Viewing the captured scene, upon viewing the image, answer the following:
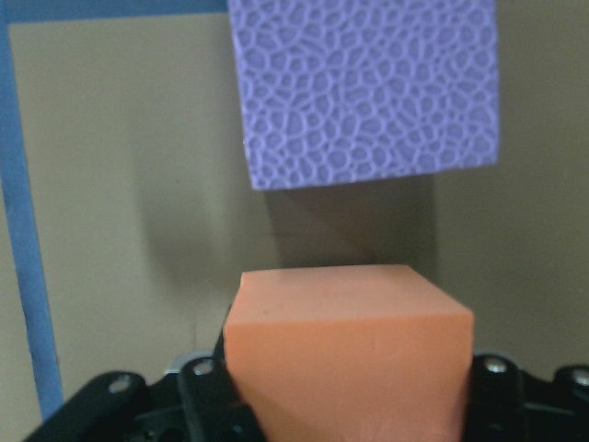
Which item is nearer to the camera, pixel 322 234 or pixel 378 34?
pixel 378 34

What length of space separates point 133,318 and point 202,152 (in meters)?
0.07

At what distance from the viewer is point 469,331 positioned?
0.11 m

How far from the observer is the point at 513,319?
17.7cm

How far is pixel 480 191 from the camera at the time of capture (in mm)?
167

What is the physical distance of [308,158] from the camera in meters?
0.10

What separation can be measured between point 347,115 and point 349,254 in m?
0.08

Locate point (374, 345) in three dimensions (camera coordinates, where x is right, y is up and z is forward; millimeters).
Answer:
(18, -32, 109)

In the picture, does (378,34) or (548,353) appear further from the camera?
(548,353)

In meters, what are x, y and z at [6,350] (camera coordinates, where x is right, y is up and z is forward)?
(-0.116, -0.052, 0.169)

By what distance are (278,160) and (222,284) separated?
0.09 metres

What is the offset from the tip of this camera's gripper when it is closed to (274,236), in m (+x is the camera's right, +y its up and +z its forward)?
(-0.022, 0.032, 0.007)

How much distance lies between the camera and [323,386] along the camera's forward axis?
0.11 metres

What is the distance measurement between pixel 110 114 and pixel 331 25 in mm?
98

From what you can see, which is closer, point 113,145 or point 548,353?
point 113,145

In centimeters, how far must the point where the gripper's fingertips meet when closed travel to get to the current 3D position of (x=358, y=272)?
2.1

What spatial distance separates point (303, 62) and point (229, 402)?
0.244 feet

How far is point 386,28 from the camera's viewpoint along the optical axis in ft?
0.31

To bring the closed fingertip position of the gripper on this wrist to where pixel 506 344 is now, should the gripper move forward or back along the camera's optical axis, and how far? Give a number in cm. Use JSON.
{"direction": "forward", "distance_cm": 2.0}

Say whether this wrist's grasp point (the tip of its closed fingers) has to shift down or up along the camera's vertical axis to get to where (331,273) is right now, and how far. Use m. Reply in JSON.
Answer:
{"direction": "up", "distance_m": 0.019}

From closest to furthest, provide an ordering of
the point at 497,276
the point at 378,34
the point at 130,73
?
the point at 378,34, the point at 130,73, the point at 497,276

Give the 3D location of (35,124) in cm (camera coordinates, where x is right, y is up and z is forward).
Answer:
(-9.6, 3.4, 15.5)

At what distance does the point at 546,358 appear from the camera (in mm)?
181

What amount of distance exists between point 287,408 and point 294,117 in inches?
2.86

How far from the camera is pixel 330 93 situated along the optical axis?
9.5 cm

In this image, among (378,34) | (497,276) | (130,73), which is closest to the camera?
(378,34)

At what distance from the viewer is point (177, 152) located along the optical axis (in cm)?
15.9
